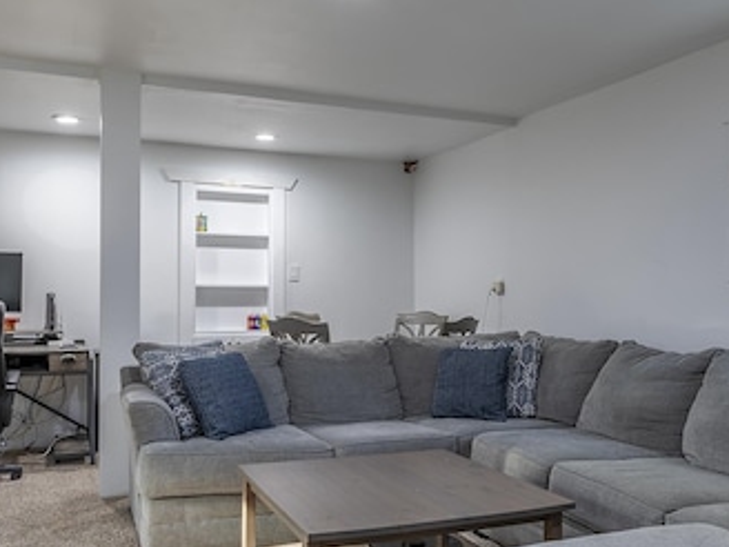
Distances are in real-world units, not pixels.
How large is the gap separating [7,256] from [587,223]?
3.79 m

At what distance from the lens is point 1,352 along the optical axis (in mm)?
3801

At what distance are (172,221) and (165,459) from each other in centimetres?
302

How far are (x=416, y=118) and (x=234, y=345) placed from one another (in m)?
1.99

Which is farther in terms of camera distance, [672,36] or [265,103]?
[265,103]

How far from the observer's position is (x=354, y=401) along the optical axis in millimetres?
3803

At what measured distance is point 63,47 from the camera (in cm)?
354

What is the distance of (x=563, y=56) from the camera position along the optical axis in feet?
12.5

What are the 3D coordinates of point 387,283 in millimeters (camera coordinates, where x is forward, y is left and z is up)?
(6221, -186, -104)

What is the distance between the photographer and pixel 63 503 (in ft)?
11.6

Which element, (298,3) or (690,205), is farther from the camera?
(690,205)

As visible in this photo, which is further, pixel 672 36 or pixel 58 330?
pixel 58 330

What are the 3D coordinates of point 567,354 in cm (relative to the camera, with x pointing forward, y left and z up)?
(385, -107, -44)

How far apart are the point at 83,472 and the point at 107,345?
1016 mm

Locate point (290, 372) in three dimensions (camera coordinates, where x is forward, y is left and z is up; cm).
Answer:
(377, 41, -54)

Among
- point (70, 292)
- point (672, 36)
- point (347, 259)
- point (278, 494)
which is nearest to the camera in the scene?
point (278, 494)

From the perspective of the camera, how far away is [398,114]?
4.73 metres

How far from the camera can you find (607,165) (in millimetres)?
4229

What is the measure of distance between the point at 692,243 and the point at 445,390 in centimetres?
141

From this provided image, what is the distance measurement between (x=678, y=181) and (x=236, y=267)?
337 cm

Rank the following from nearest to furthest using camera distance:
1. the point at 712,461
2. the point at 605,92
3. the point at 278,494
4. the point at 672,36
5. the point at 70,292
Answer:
1. the point at 278,494
2. the point at 712,461
3. the point at 672,36
4. the point at 605,92
5. the point at 70,292

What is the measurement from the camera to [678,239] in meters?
3.76

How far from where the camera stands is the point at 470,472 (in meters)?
2.62
